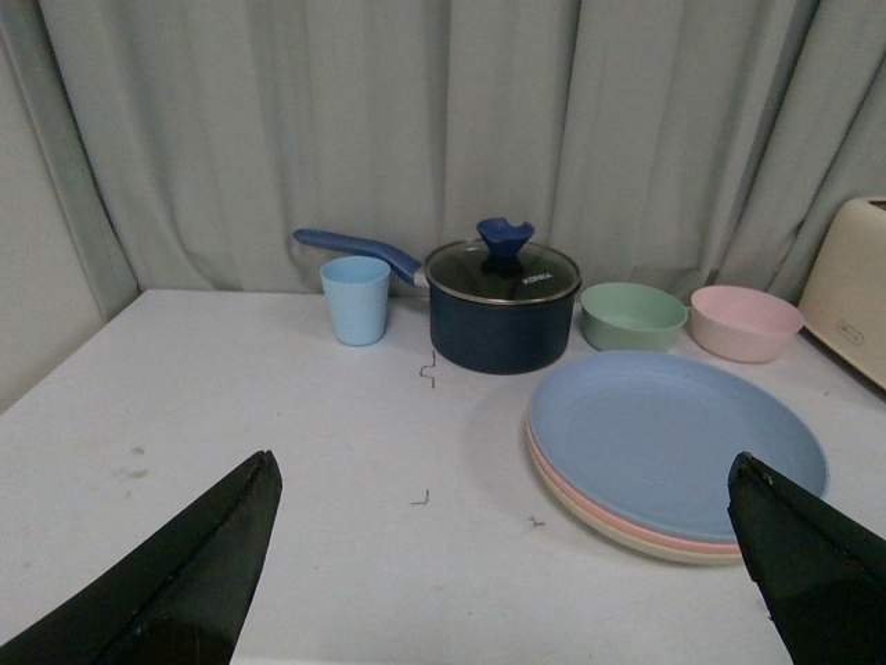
To list the pale blue cup ahead of the toaster when naming things across the image from one edge to the other, which edge, left or right, do you begin at?
Left
If I want to set a napkin beside the pale blue cup on the side away from the toaster, which side of the pale blue cup is that in the image, left or right?
Left
What sign is the blue plate at (644, 430)'s horizontal offset from centre if rightward counts as positive, negative or positive?
Positive
